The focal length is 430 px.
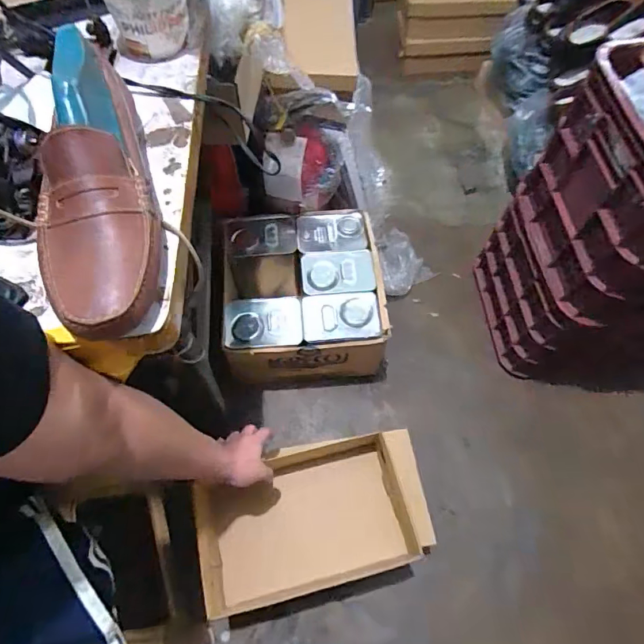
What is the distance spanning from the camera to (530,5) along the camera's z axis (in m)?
1.248

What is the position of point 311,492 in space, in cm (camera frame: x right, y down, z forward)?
(-2.2, 32.5, 85.0)

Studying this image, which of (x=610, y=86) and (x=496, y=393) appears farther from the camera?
(x=496, y=393)

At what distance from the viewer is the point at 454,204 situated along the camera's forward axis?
1339mm

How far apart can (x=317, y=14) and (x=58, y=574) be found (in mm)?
1136

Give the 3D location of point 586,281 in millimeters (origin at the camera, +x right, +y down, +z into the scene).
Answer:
(439, -70, 742)

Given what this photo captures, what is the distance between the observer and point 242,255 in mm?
961

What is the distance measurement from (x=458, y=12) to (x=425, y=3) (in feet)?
0.403

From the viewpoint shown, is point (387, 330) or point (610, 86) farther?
point (387, 330)

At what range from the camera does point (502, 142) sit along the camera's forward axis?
4.523 feet

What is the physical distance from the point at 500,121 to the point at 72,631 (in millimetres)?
1542

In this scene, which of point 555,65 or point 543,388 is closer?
point 543,388

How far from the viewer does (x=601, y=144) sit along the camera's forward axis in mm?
675

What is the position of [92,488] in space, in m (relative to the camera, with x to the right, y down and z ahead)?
(-0.332, 0.238, 0.621)

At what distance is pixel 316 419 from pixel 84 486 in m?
0.535

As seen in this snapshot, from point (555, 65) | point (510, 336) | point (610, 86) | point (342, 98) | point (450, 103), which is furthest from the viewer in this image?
point (450, 103)

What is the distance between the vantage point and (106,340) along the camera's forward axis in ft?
1.106

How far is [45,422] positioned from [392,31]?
5.742 feet

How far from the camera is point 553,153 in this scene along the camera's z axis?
0.817 m

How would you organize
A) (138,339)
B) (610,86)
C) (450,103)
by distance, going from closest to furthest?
(138,339), (610,86), (450,103)

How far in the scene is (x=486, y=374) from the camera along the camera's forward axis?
108.6cm

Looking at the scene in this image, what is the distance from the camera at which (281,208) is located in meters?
0.999

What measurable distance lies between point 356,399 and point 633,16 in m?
1.120
